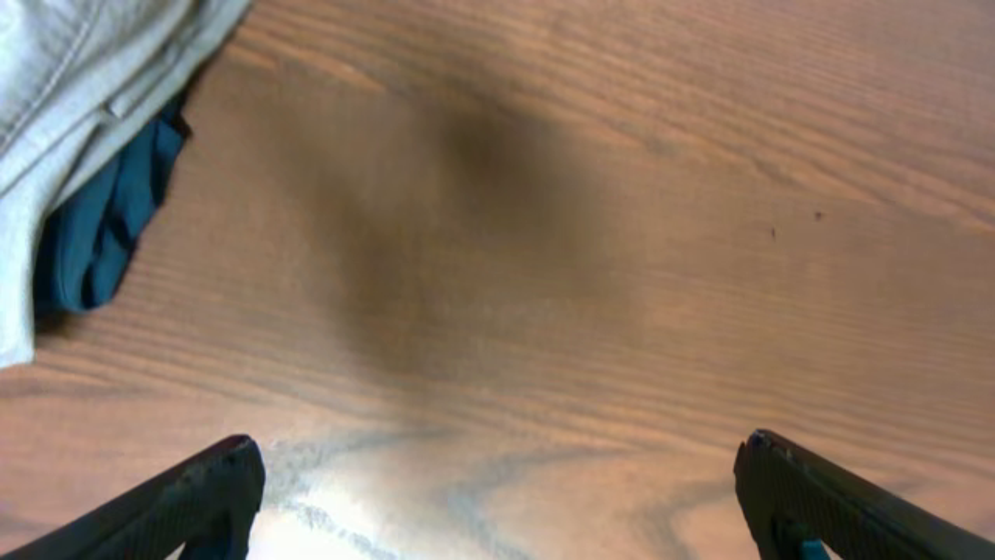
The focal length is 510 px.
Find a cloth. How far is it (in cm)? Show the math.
Pixel: (95, 226)
Edge pixels: (51, 312), (150, 121)
Apparent span = √((150 - 51)² + (312 - 121)²) = 215 px
Actual span ≈ 10.0 cm
Depth = focal length · actual span / apparent span = 510 · 10.0 / 215 = 23.7 cm
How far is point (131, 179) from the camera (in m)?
0.235
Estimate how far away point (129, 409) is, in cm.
23.8
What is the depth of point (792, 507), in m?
0.080
